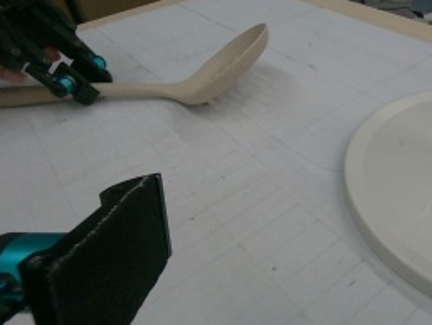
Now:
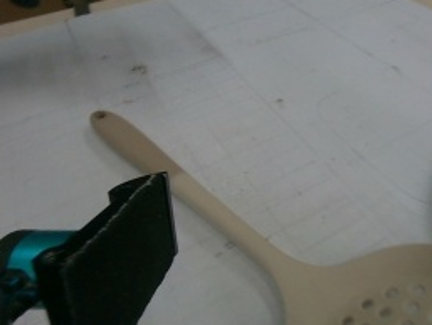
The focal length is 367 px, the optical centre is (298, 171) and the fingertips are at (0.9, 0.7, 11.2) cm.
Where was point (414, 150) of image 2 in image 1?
[325, 130]
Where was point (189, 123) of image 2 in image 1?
[120, 132]
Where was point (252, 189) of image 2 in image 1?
[180, 179]
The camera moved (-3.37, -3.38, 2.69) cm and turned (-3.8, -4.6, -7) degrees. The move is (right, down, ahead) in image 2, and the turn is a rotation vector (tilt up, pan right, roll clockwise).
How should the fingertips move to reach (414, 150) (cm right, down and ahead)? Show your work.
In image 1: (325, 130)
Lens distortion: small
Corrected for the turn = (325, 130) rotated by (3.8, 4.6, 7) degrees = (362, 110)
Disparity in x = 362 - 414 = -52 px
Pixels from centre = 362 - 298 = 64 px
Depth = (focal length * move right - pixels from centre * move ahead) / disparity = (367 * (-3.37) - 64 * 2.69) / (-52) = (-1236.79 - 172.16) / (-52) = -1408.95 / (-52) = 27.1 cm
Right of the camera = (x - centre x) * depth / focal length = (414 - 298) * 27.1 / 367 = 8.6 cm
Down from the camera = (y - centre y) * depth / focal length = (150 - 171) * 27.1 / 367 = -1.6 cm
From the fingertips = (right, down, depth) - fingertips = (8.6, -1.6, 27.1) - (0.9, 0.7, 11.2) = (7.7, -2.3, 15.9) cm
Between the fingers? no
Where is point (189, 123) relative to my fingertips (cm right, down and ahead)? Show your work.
In image 1: (120, 132)
Lens distortion: small
Corrected for the turn = (120, 132) rotated by (3.8, 4.6, 7) degrees = (161, 90)
Disparity in y = 90 - 123 = -33 px
Pixels from centre = 90 - 171 = -81 px
Depth = (focal length * move down - pixels from centre * move ahead) / disparity = (367 * (-3.38) - (-81) * 2.69) / (-33) = (-1240.46 - (-217.89)) / (-33) = -1022.57 / (-33) = 31.0 cm
Right of the camera = (x - centre x) * depth / focal length = (189 - 298) * 31.0 / 367 = -9.2 cm
Down from the camera = (y - centre y) * depth / focal length = (123 - 171) * 31.0 / 367 = -4.1 cm
From the fingertips = (right, down, depth) - fingertips = (-9.2, -4.1, 31.0) - (0.9, 0.7, 11.2) = (-10.1, -4.8, 19.8) cm
Between the fingers? no
